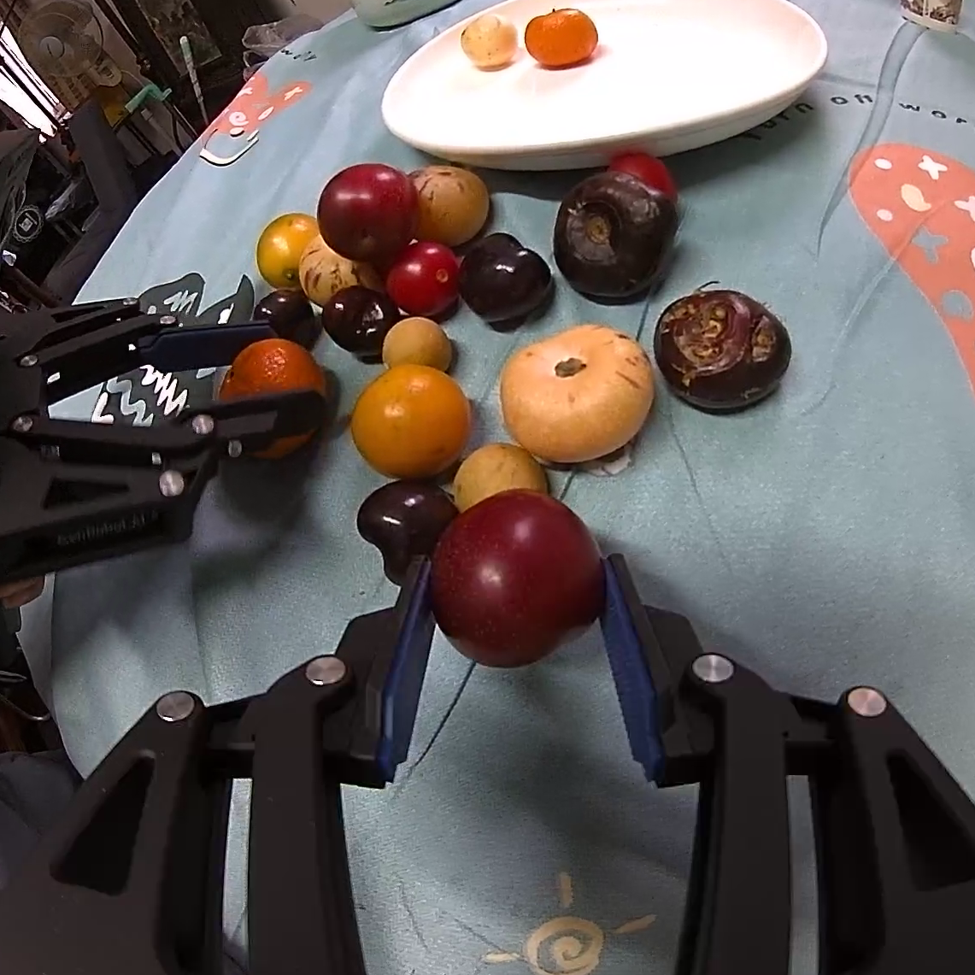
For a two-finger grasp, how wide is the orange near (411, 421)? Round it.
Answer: 4 cm
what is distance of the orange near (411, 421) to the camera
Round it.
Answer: 15 cm
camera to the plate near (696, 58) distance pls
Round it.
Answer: 24 cm
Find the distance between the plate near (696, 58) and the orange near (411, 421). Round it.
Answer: 27 cm
